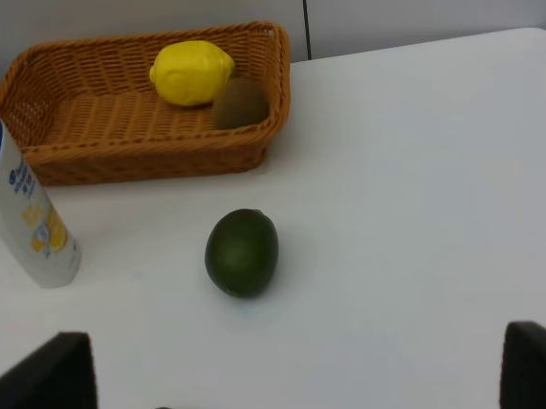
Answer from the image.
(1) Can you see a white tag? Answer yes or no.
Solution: no
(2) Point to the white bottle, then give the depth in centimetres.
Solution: x=26, y=216, 42.4 centimetres
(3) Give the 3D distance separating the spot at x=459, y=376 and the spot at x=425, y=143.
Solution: Just about 23.3 centimetres.
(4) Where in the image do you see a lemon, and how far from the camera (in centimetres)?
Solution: x=191, y=73, 57.2 centimetres
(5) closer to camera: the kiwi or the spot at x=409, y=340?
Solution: The spot at x=409, y=340.
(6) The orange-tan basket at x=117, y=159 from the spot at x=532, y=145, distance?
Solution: Looks like 37.4 centimetres.
